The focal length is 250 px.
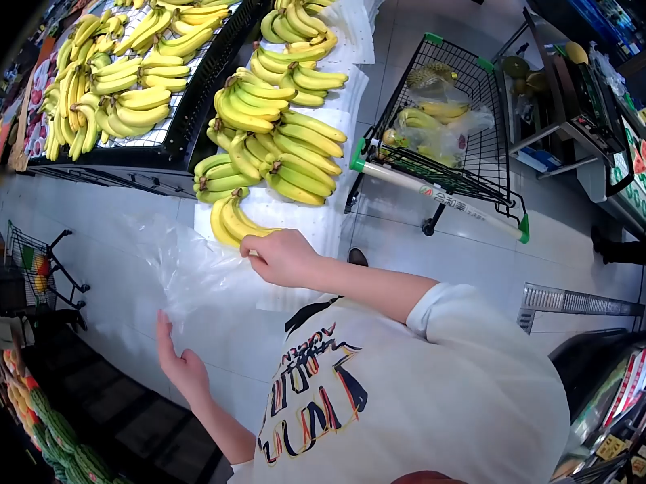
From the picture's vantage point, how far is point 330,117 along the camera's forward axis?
767 millimetres

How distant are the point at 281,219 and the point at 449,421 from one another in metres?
0.695

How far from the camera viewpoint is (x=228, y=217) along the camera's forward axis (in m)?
0.666

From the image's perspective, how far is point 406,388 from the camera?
195mm

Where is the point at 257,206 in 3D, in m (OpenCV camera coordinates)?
(-0.211, -0.111, 0.769)

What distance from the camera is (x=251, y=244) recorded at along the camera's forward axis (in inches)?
14.44

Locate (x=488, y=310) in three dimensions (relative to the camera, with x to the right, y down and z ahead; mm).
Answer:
(1208, 510, 1484)

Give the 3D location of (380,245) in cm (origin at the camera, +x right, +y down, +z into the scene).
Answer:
(34.8, 2.2, 148.6)

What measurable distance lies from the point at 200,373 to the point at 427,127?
1.152 meters

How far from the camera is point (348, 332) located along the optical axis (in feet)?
1.134

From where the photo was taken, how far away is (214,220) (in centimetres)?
71.2

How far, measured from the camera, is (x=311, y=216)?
756 millimetres

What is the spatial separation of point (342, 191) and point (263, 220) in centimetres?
27.1

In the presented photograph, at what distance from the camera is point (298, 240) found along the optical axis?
37.7cm

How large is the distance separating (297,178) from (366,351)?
536mm

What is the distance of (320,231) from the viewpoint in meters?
0.748

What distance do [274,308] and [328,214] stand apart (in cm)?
33.1
